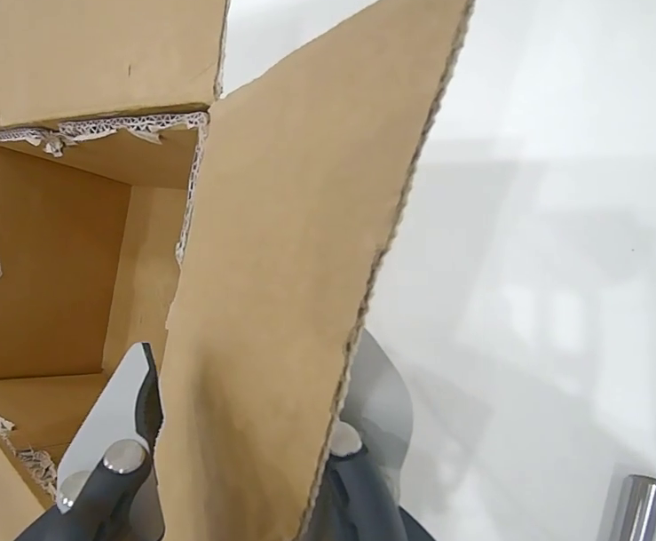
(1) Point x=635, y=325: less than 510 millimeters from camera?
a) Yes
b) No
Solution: a
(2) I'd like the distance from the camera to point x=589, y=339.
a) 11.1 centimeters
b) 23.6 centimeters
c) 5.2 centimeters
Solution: b
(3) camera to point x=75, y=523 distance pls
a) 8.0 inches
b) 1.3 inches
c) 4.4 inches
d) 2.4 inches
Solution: d
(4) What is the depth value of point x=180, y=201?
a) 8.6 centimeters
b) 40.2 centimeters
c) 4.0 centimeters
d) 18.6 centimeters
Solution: b
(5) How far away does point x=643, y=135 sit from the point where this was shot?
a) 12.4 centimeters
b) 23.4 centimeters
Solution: b
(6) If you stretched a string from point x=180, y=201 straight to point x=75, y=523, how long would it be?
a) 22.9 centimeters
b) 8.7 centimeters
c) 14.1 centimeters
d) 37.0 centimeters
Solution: d
